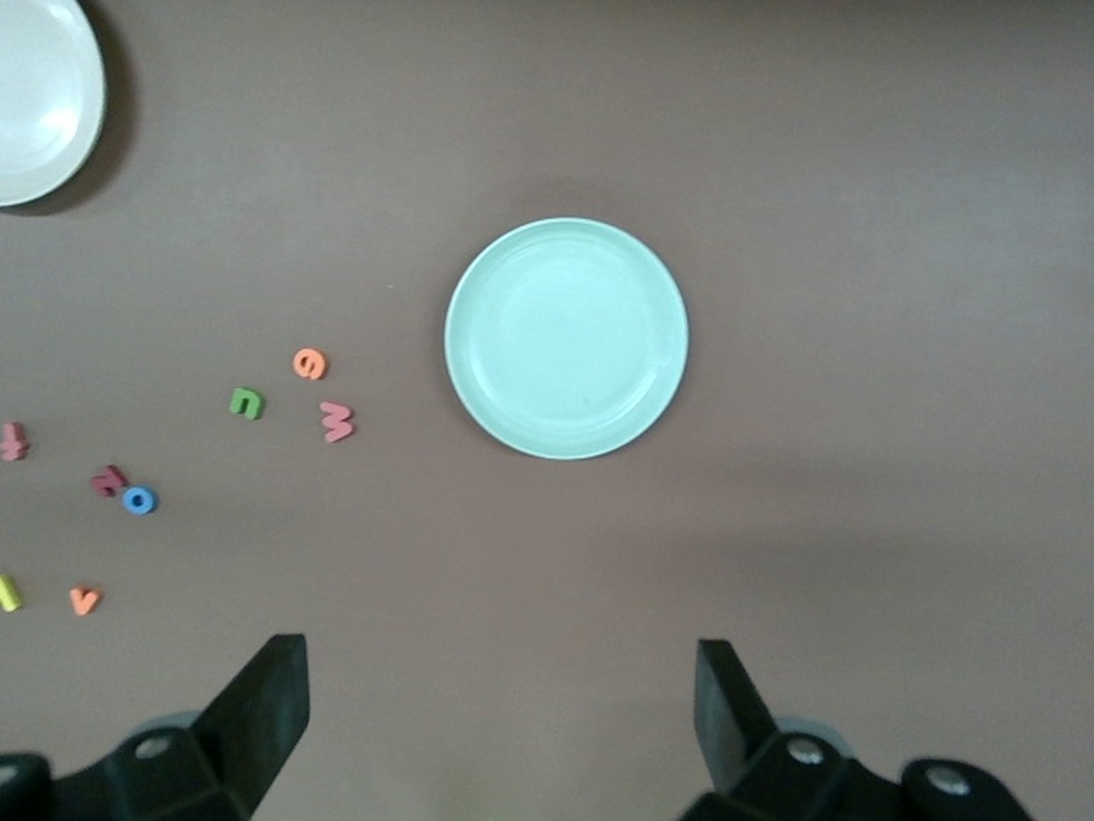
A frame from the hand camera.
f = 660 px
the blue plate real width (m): 0.199
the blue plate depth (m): 0.562
